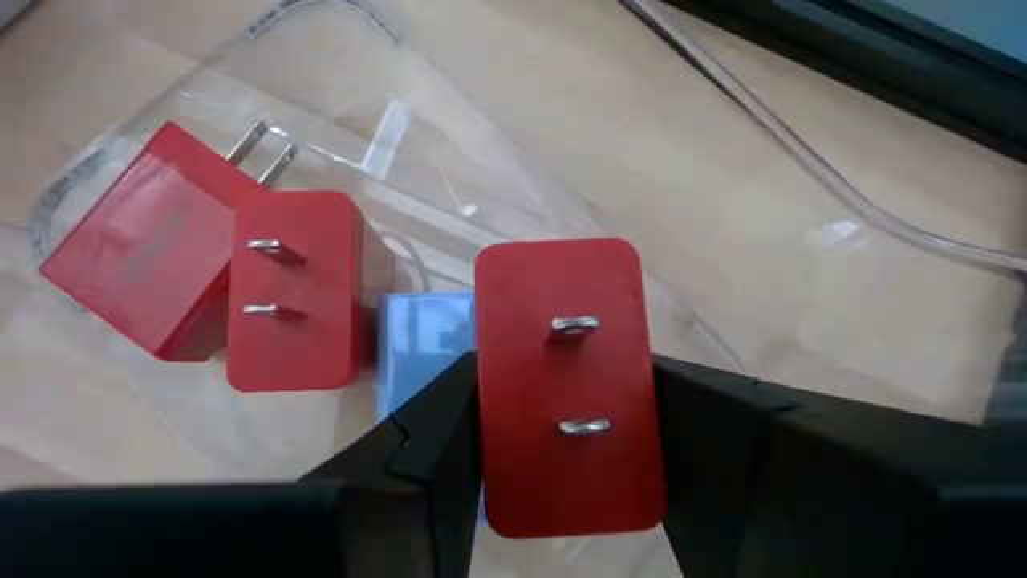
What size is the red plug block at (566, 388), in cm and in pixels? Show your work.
Real size ≈ 4.7 cm
Edge pixels: (555, 240), (577, 535)
Size in pixels = √((577 − 555)² + (535 − 240)²) = 296 px
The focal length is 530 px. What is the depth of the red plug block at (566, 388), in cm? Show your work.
Distance = focal length × real size ÷ size in pixels = 530 × 4.7 ÷ 296 = 8.4 cm
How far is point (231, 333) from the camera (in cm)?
11.6
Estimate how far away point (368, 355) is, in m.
0.128
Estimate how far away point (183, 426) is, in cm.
16.7
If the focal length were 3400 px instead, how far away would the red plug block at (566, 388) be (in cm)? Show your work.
Distance = focal length × real size ÷ size in pixels = 3400 × 4.7 ÷ 296 = 54.0 cm
